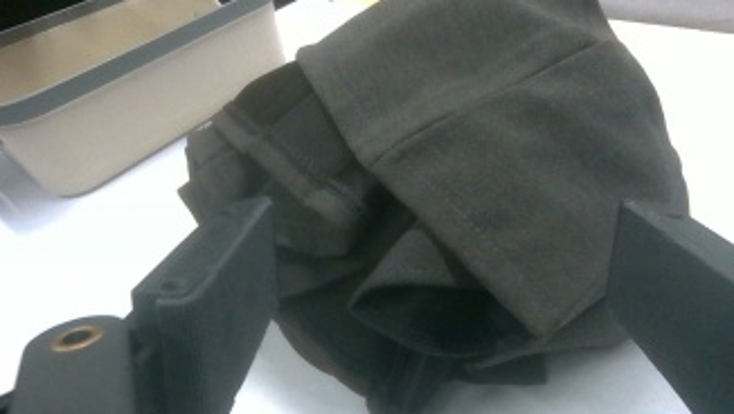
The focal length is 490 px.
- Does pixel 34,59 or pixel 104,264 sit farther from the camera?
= pixel 34,59
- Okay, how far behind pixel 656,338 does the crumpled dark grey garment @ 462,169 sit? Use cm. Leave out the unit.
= 8.0
